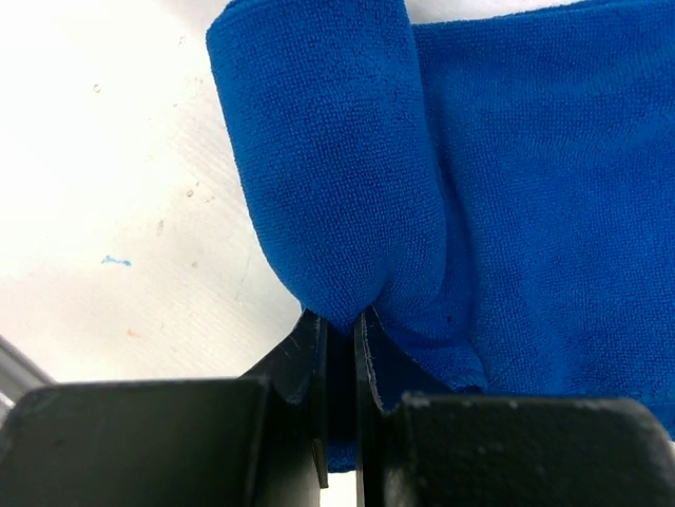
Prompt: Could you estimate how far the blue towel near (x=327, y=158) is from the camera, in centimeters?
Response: 11.4 cm

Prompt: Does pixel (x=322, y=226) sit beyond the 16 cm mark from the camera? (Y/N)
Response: N

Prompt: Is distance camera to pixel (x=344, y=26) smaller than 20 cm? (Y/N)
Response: Y

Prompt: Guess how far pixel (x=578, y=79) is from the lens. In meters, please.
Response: 0.137 m

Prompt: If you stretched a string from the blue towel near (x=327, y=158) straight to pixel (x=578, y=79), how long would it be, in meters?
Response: 0.091 m

